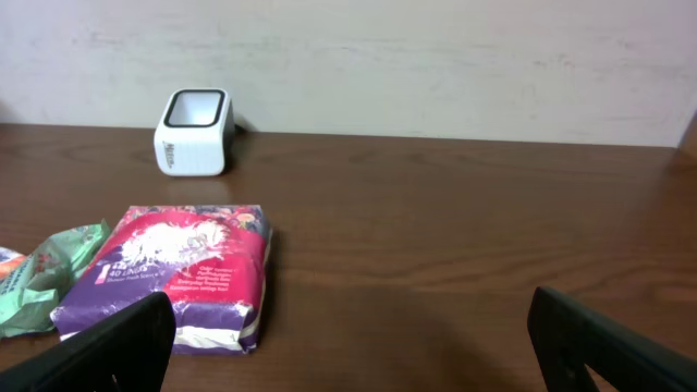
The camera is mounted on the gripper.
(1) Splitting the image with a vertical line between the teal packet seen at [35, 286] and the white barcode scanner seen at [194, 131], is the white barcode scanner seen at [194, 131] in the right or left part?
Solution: right
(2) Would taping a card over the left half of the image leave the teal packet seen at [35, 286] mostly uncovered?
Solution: no
